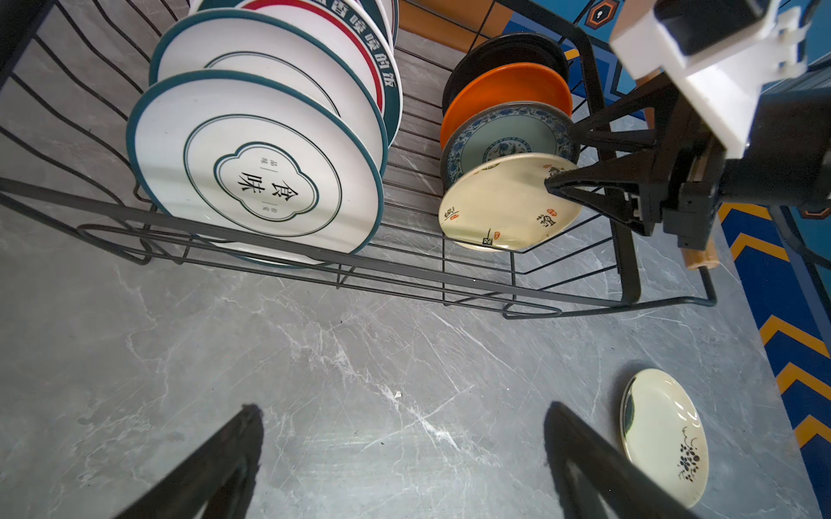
Relative to the end effector, the cream plate @ column 497, row 209 falls on the right.
Aligning the claw with the orange plate @ column 517, row 81 in the gripper's own frame takes 122 millimetres right and 103 millimetres up.
The forward distance from the fingertips along the gripper's axis to the orange plate @ column 517, row 81 is 283 millimetres.
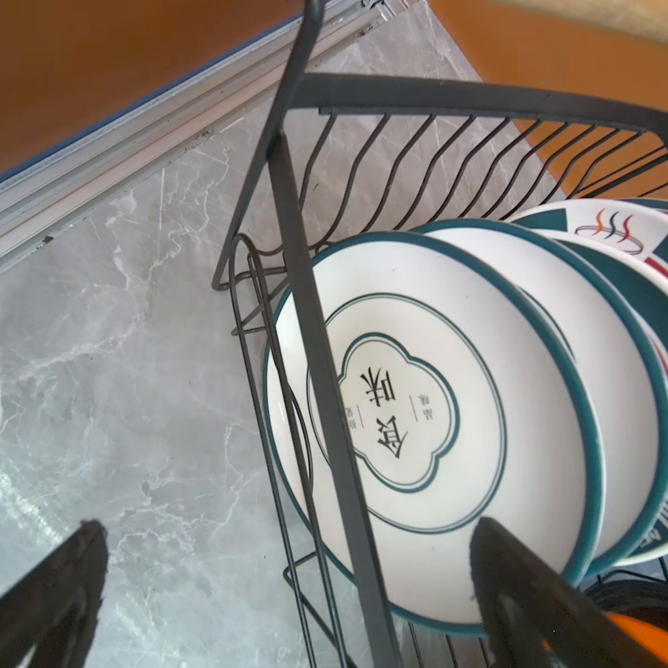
Relative to the end effector, the plate @ column 468, row 411 falls on the right.
The forward distance from the fingertips along the gripper's axis to the plate @ column 468, row 411 is 66 millimetres.
